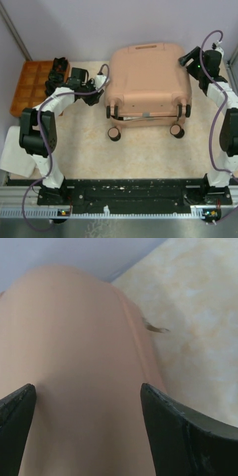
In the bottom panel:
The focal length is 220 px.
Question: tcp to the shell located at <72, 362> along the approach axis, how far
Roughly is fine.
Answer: 2cm

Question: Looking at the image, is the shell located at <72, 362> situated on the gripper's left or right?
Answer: Left

